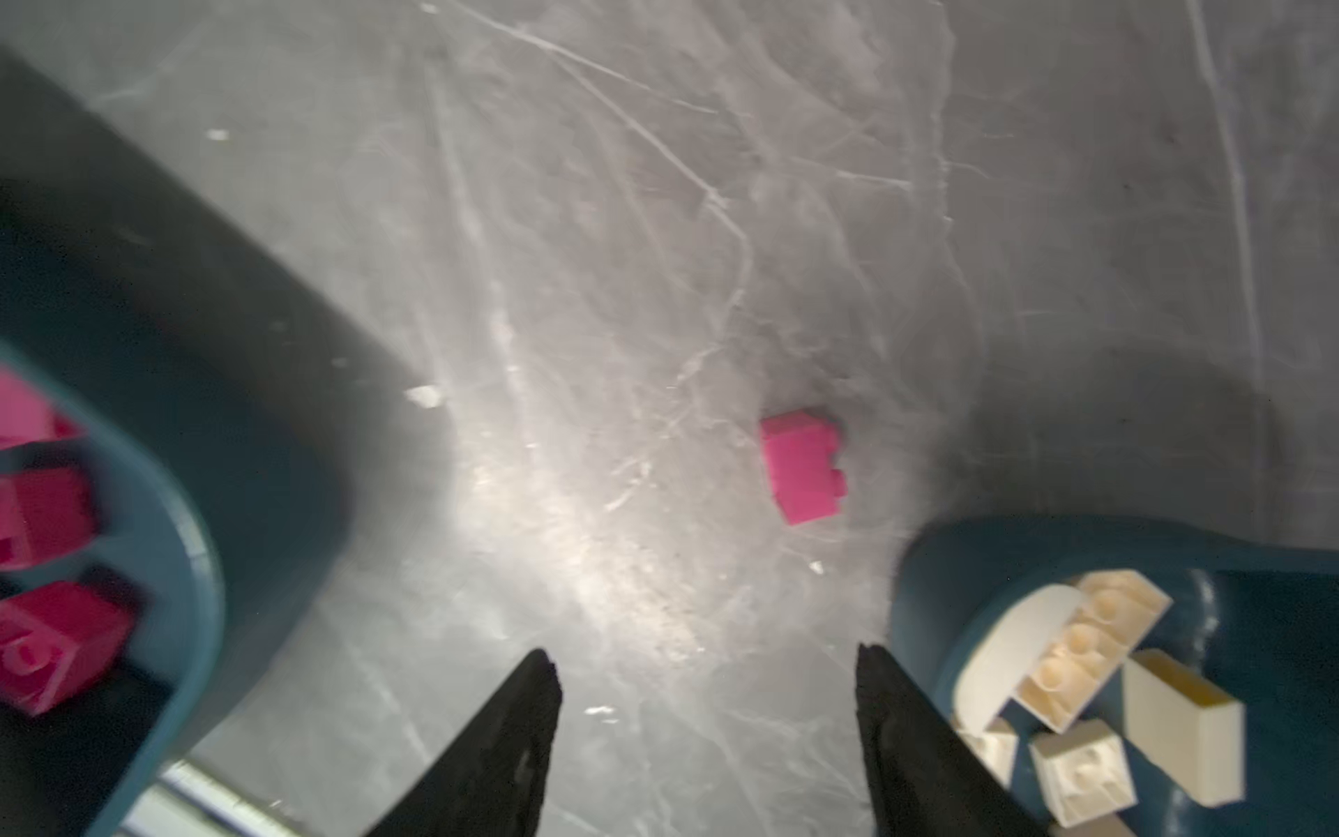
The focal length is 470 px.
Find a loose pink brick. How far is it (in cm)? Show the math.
Pixel: (803, 468)
Endpoints: (767, 474), (836, 457)
Apparent span = √((836 − 767)² + (474 − 457)²) = 71 px
Physical span ≈ 2.4 cm
Distance = focal length × physical span / apparent span = 470 × 2.4 / 71 = 15.9 cm
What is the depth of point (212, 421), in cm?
16.9
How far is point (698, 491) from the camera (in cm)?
19.7
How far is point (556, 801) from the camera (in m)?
0.215
